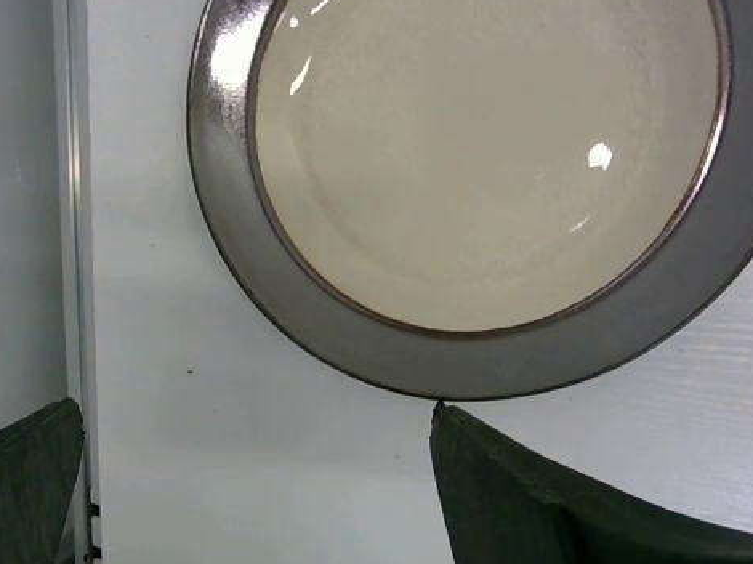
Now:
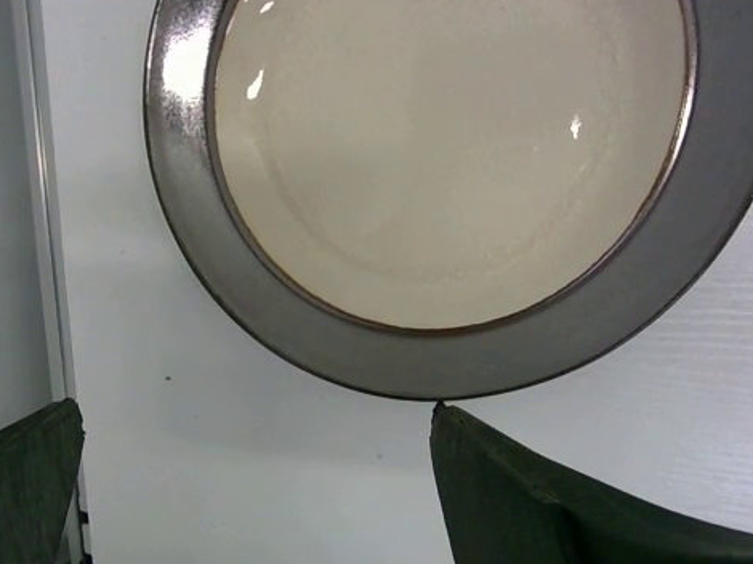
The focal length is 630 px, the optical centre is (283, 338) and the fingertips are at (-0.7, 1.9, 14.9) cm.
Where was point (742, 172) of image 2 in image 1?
out of view
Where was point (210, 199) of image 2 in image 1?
[247, 194]
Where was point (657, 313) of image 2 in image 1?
[682, 322]
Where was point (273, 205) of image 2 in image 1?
[307, 204]
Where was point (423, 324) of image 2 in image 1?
[449, 326]
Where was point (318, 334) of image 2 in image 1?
[345, 331]
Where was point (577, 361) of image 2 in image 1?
[598, 368]
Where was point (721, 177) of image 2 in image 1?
[749, 194]
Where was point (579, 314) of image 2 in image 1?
[604, 322]
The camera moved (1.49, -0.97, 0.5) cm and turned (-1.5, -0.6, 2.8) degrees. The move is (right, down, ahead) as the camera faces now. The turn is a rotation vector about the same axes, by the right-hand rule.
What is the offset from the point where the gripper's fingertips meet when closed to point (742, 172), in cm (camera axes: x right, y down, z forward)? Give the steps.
In image 1: out of view, so can't triangulate
Estimated depth ≈ 19.5 cm
Right of the camera ≈ 14.4 cm
Down from the camera ≈ -5.2 cm
From the fingertips = (right, down, depth) - fingertips = (14.4, -5.2, 19.5) - (-0.7, 1.9, 14.9) = (15.1, -7.1, 4.6) cm
Between the fingers? no
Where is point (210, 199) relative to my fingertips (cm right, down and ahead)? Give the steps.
In image 1: (247, 194)
Lens distortion: small
With the camera's turn undone = (247, 194) rotated by (1.5, 0.6, -2.8) degrees = (246, 178)
Parallax in x = 246 - 210 = 36 px
Pixels from centre = 246 - 283 = -37 px
Depth = (focal length · move right - pixels from centre · move ahead) / parallax = (630 · 1.49 - (-37) · 0.5) / 36 = (938.7 - (-18.5)) / 36 = 957.2 / 36 = 26.6 cm
Right of the camera = (x - centre x) · depth / focal length = (210 - 283) · 26.6 / 630 = -3.1 cm
Down from the camera = (y - centre y) · depth / focal length = (199 - 338) · 26.6 / 630 = -5.9 cm
From the fingertips = (right, down, depth) - fingertips = (-3.1, -5.9, 26.6) - (-0.7, 1.9, 14.9) = (-2.4, -7.8, 11.7) cm
Between the fingers? no
